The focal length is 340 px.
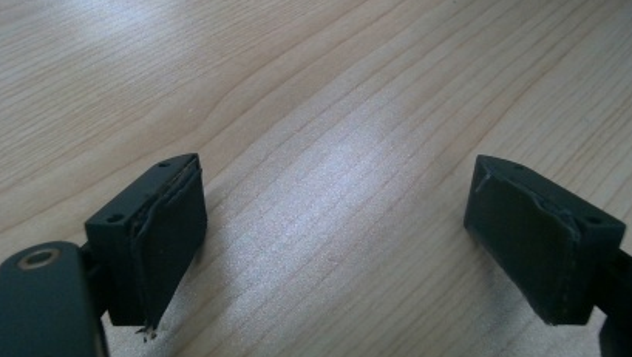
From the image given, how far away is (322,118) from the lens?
0.122 metres

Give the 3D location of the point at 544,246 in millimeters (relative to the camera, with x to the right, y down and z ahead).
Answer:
(42, 13, 62)

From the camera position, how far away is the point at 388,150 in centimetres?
11.7

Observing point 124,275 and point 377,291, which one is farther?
point 377,291

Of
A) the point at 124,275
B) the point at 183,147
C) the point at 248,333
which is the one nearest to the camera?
the point at 124,275

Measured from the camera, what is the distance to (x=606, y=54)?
0.138 metres

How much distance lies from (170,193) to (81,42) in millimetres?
102

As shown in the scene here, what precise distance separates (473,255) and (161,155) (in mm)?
106

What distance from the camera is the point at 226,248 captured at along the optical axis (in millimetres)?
101

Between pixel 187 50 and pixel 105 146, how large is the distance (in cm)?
4.9

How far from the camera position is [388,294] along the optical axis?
9.7 centimetres

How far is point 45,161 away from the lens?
0.112 metres

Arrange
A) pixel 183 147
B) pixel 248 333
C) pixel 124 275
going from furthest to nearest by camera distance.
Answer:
1. pixel 183 147
2. pixel 248 333
3. pixel 124 275

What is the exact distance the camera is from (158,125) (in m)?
0.118

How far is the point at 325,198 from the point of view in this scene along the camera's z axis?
109mm

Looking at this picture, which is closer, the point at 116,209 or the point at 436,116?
the point at 116,209

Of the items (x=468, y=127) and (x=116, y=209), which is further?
(x=468, y=127)

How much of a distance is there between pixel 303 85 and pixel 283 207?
0.162 feet

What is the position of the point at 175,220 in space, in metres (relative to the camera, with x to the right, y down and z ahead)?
(-0.033, 0.010, 0.078)

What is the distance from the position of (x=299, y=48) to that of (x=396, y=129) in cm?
5.2

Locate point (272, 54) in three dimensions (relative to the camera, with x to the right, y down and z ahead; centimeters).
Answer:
(-1.7, -4.9, 13.4)

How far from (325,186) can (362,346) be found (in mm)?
49

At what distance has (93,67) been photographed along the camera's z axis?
129 mm
